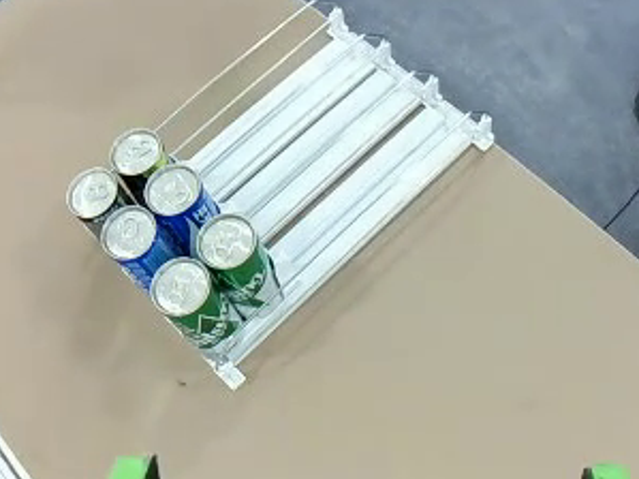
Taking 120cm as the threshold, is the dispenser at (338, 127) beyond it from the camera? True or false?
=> false
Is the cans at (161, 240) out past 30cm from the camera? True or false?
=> true
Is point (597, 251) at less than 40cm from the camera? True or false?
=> false
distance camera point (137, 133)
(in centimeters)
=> 72.8cm
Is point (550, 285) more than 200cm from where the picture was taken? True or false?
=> false
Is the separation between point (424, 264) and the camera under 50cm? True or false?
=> false
